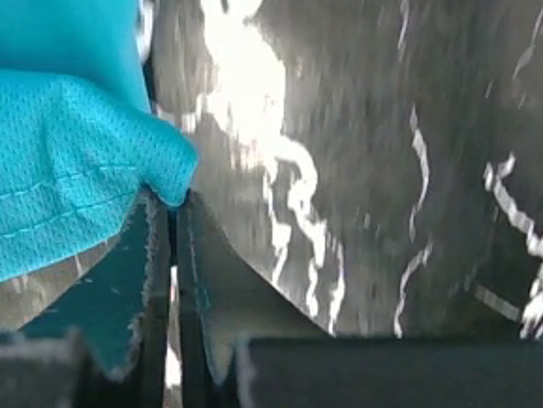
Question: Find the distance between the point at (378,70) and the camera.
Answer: 25.5 cm

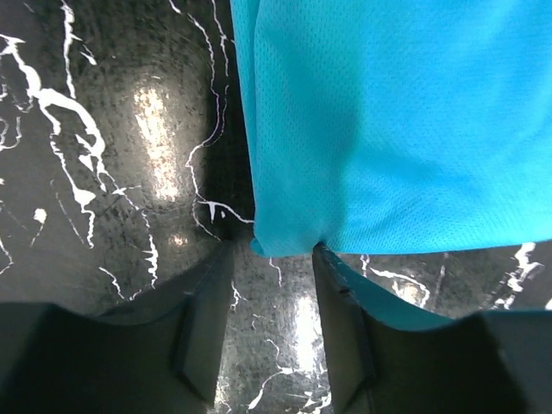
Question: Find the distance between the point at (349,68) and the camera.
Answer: 11.0 cm

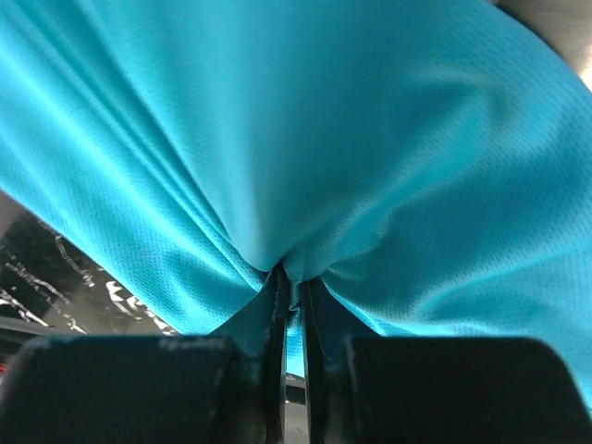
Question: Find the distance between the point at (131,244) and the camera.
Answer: 14.3 cm

